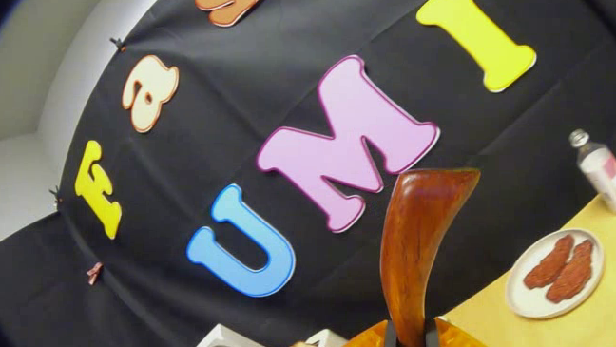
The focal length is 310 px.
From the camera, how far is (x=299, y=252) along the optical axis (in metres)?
0.754

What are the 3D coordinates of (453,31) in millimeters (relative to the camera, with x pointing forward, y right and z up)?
(559, 296, 369)

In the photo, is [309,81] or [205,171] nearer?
[309,81]

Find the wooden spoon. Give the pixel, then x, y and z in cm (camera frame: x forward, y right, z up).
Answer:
(416, 244), at (9.7, 3.6, -2.8)

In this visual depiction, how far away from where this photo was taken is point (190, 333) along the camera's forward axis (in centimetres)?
81.4

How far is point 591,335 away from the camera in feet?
0.696

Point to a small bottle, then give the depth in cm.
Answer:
(604, 171), 29.7 cm

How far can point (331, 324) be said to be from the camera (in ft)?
2.482

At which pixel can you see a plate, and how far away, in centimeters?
[554, 273], 35.7 centimeters

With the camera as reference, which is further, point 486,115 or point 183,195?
point 183,195

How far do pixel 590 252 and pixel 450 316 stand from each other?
35.2 cm

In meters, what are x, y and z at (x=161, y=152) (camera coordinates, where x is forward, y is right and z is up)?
(0.831, -0.449, 0.071)

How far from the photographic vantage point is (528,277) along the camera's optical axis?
415 mm

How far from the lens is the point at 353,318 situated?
29.17 inches

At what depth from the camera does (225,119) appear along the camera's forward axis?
75.9 cm

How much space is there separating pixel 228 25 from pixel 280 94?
1.002 feet

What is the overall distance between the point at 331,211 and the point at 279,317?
39.6 cm

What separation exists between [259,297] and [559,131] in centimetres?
91.9

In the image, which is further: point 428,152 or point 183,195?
point 183,195

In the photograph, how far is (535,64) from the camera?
503 mm
